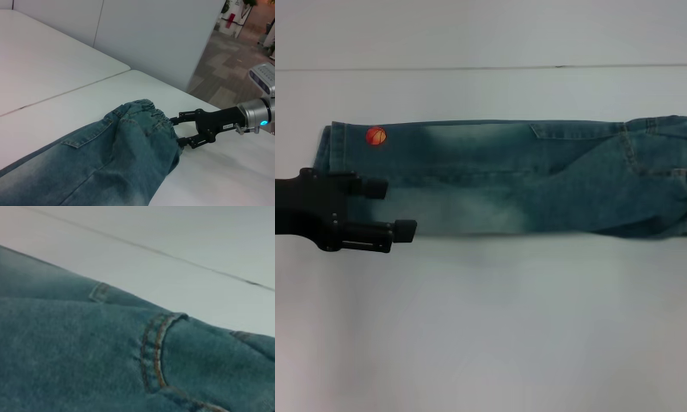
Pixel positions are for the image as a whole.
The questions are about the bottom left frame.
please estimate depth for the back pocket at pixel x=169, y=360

Approx. 28.5 cm.

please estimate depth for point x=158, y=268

Approx. 44.1 cm.

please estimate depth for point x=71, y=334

Approx. 30.4 cm.

